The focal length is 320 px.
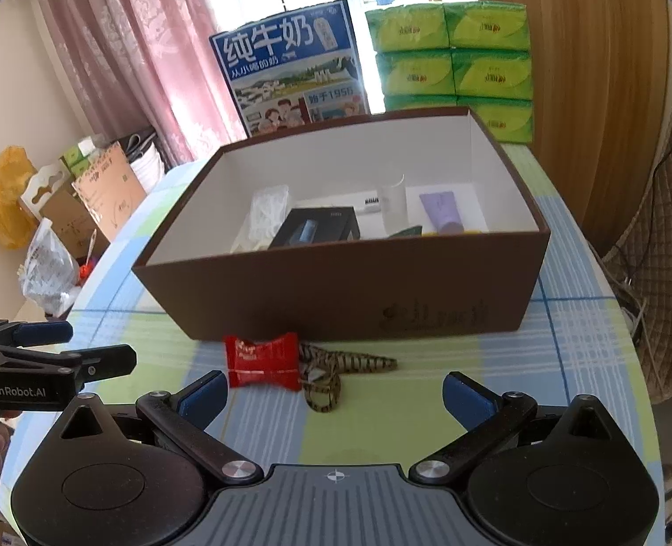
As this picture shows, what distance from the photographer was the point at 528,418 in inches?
2.80

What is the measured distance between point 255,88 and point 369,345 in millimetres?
451

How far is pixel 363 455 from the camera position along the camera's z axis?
0.752ft

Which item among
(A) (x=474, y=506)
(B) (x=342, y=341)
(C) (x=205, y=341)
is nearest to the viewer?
(A) (x=474, y=506)

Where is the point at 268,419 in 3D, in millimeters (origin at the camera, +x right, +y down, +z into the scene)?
(-60, 128, 268)

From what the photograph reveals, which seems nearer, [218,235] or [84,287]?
[218,235]

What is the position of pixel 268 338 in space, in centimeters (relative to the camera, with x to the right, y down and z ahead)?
(-6.6, 6.4, 31.6)

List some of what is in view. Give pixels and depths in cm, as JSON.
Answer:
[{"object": "brown box", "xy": [336, 290], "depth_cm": 25.2}, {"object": "red snack packet", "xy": [264, 361], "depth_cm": 28.2}]

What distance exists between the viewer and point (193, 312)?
298 mm

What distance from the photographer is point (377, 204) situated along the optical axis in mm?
439

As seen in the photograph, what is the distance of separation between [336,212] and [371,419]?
0.740 feet

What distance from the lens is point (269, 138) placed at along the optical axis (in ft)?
1.377

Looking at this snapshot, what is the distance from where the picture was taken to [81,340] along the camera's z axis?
40.5cm

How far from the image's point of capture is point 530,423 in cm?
7.2

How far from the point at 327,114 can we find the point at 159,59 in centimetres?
125.0

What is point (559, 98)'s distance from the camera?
50.7cm

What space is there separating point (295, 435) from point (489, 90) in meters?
0.561

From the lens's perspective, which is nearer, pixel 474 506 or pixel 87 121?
pixel 474 506
